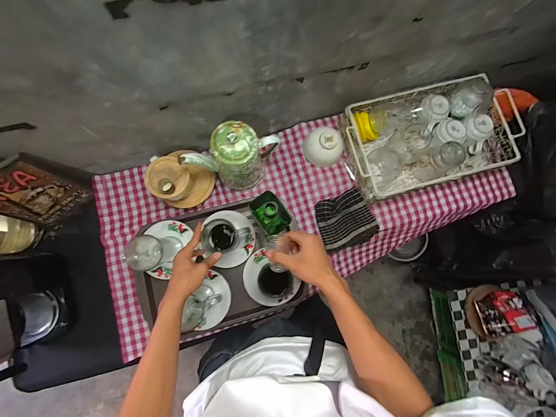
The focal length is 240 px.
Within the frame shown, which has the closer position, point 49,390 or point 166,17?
point 166,17

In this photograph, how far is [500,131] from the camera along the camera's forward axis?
2.065 feet

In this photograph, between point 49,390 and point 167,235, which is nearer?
point 167,235

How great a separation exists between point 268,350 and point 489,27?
2.523ft

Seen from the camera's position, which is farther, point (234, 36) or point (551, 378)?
point (551, 378)

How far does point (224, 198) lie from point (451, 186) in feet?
2.068

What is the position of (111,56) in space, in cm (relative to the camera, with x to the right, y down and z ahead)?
(-22.9, -20.9, 33.4)

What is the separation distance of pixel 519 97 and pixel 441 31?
0.452 metres

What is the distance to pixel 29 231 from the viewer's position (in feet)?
1.969

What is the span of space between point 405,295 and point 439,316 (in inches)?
8.12

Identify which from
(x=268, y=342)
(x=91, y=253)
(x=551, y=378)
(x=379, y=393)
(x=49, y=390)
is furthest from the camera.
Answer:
(x=49, y=390)

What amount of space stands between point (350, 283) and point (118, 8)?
1.358 metres

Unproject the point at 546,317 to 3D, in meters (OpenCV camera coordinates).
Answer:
(1.017, 0.412, 0.917)

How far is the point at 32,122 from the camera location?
1.351 ft

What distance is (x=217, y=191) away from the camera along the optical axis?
0.668 metres

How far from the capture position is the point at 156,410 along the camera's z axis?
32.6cm

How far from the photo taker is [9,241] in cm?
60.1

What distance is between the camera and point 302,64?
1.503 ft

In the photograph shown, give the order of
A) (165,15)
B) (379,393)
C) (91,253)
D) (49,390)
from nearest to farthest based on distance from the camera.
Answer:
(165,15) < (379,393) < (91,253) < (49,390)

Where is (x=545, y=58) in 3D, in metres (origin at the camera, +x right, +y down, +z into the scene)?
(0.759, -0.425, 0.688)

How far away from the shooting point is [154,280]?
0.630 m

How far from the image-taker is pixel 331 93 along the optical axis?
0.575 meters

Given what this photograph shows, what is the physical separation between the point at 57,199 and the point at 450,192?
1.005 metres
